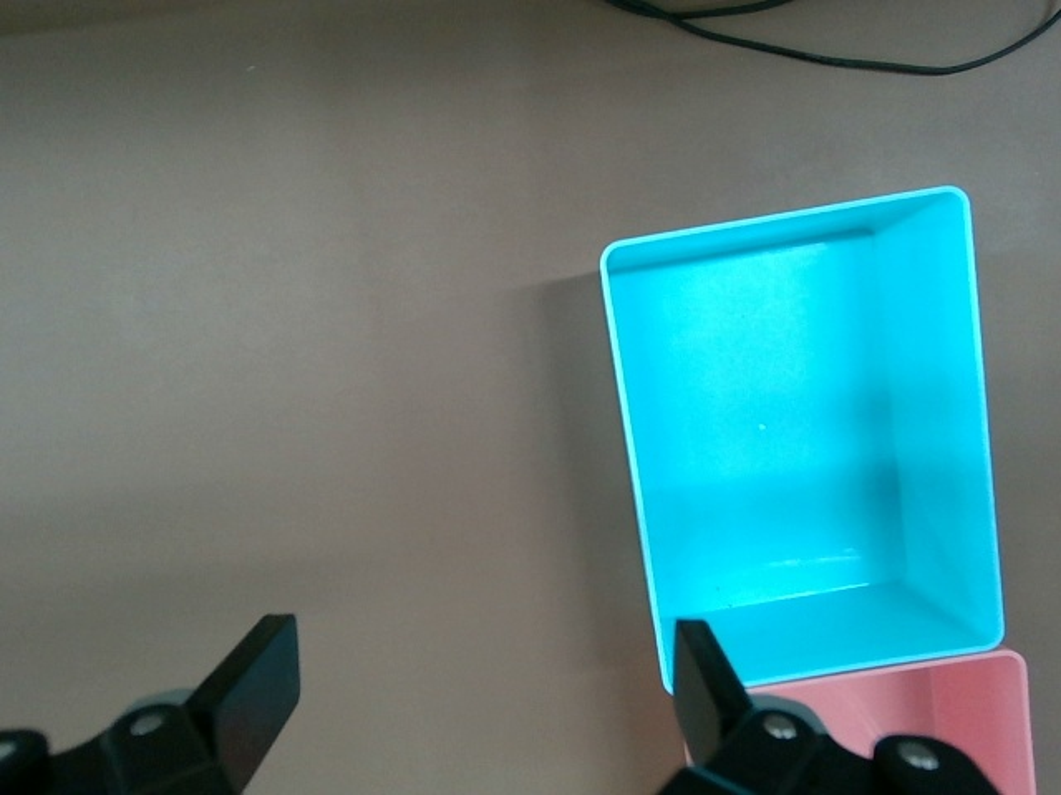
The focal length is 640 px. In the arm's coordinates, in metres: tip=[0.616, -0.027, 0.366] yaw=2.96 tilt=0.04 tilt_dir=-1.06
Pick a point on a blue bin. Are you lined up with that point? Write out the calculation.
Blue bin: pixel (798, 348)
Going straight down, the gripper lands at: (527, 433)
Offset right in the image ≈ 0.222 m
Offset up in the image ≈ 0.066 m
Image right, in the arm's axes = (cos(yaw), sin(yaw)) = (cos(2.96), sin(2.96)) = (-0.984, 0.181)
Image up, in the arm's axes = (-sin(yaw), cos(yaw)) = (-0.181, -0.984)
Move = offset right × image right + offset up × image up = 0.222 × (-0.984, 0.181) + 0.066 × (-0.181, -0.984) = (-0.230, -0.025) m
New position = tip + move = (0.616, -0.027) + (-0.230, -0.025) = (0.386, -0.052) m
Distance to move = √((-0.230)² + (-0.025)²) = 0.231 m
Lined up (within 0.02 m)? 0.231 ≥ 0.02, so no
